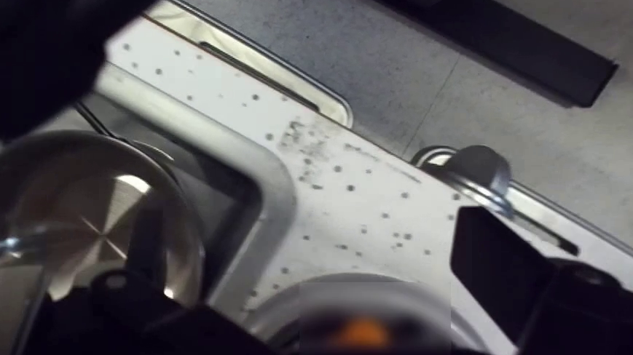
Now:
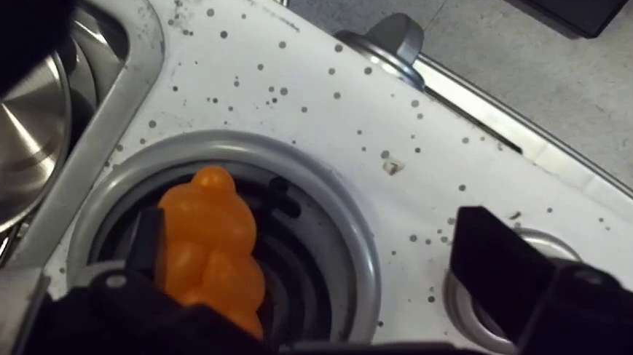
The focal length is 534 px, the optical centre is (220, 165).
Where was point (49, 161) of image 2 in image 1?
hidden
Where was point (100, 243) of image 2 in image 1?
out of view
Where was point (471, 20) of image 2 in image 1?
[473, 94]
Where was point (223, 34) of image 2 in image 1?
[350, 188]
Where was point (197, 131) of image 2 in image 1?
[327, 275]
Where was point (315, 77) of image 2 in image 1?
[436, 223]
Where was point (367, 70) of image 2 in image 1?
hidden
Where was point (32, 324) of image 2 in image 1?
on the gripper
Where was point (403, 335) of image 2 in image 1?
out of view
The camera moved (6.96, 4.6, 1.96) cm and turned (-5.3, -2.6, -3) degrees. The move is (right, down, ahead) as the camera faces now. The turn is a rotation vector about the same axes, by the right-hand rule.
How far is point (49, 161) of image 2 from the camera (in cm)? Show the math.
Match in image 1: hidden, so can't triangulate
Depth ≈ 24.7 cm
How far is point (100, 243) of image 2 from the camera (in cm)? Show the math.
Match in image 1: out of view, so can't triangulate
Depth ≈ 23.3 cm
